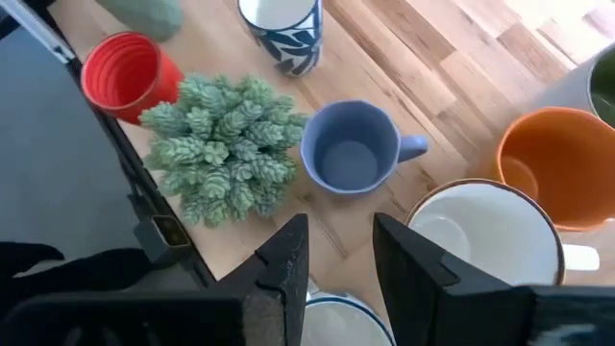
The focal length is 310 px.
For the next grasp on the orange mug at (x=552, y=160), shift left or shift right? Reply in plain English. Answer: In the photo, the orange mug at (x=552, y=160) is found to the right of the gripper.
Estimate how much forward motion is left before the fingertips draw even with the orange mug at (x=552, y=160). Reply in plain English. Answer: In the pointing direction, the distance still to close between the jaws and the orange mug at (x=552, y=160) is 6.4 inches.
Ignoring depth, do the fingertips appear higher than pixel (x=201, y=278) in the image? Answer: Yes.
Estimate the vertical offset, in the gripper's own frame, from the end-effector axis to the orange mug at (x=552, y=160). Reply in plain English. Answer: In the tool frame, the vertical correction needed to align with the orange mug at (x=552, y=160) is 1.1 inches down.
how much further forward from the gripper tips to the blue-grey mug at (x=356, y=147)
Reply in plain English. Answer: Ignoring sideways offset, the blue-grey mug at (x=356, y=147) is ahead of the fingertips along the tool axis by 10.4 inches.
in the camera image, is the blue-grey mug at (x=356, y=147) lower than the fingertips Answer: No.
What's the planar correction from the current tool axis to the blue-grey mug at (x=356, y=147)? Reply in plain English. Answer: Aligning the claw with the blue-grey mug at (x=356, y=147) in gripper coordinates takes 1.6 inches to the right and 1.8 inches down.
